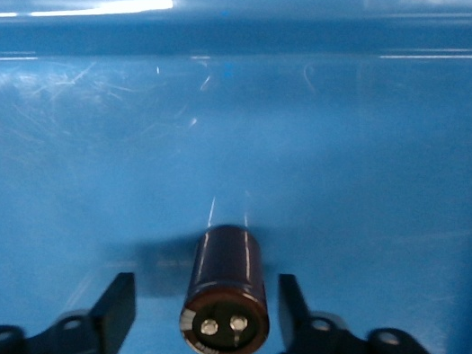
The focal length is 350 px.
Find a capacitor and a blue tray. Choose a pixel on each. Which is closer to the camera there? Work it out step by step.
Capacitor: pixel (223, 323), depth: about 11.3 cm
Blue tray: pixel (321, 108), depth: about 13.8 cm
Comparison: 11.3 < 13.8
Answer: capacitor
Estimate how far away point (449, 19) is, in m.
0.107
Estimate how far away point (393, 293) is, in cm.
16.4
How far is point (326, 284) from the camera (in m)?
0.163
